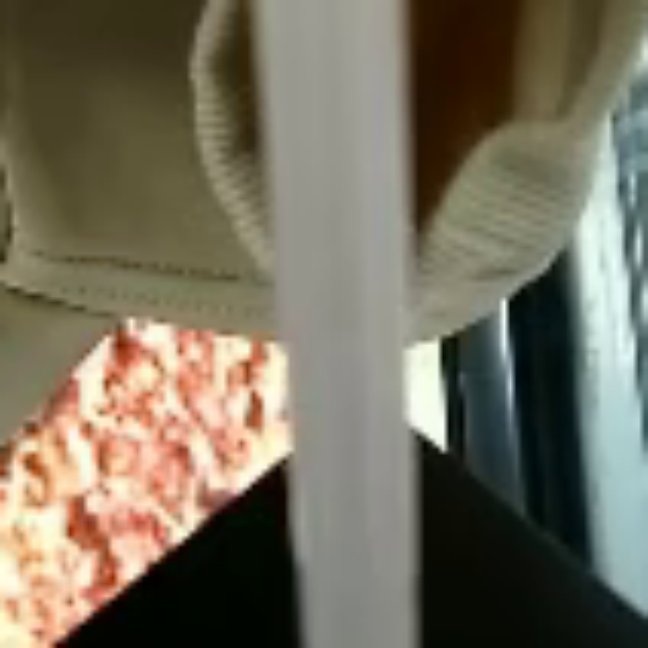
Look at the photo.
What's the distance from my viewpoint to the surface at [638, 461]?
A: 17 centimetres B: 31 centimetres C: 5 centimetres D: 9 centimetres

B

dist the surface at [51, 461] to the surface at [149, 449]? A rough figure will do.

2 centimetres

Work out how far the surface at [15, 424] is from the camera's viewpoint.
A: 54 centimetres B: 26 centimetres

B

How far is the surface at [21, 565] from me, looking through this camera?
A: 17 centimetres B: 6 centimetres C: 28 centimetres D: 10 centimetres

C

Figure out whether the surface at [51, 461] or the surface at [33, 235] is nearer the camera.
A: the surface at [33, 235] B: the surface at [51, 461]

A

